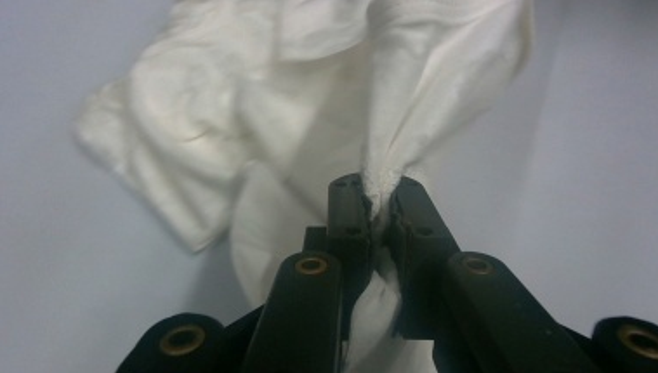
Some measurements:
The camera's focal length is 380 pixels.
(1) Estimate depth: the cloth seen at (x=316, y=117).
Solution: Approximately 0.211 m.
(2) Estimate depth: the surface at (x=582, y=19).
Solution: Approximately 0.277 m.
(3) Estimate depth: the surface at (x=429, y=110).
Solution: Approximately 0.127 m.
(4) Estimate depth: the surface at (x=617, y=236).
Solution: Approximately 0.205 m.
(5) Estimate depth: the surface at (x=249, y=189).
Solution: Approximately 0.199 m.
